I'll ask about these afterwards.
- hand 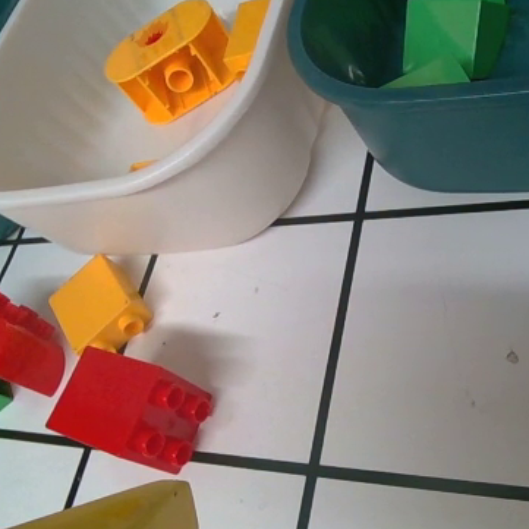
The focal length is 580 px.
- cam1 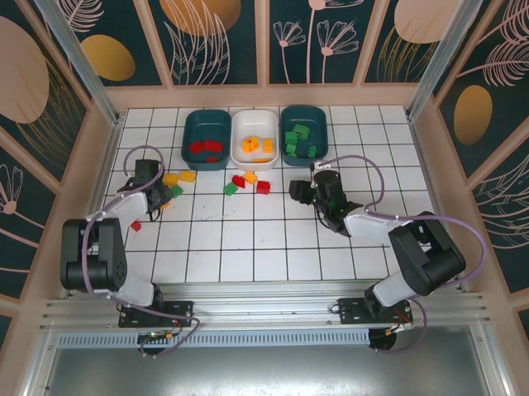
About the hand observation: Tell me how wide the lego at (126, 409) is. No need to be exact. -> 3 cm
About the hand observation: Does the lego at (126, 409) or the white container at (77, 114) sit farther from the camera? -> the white container
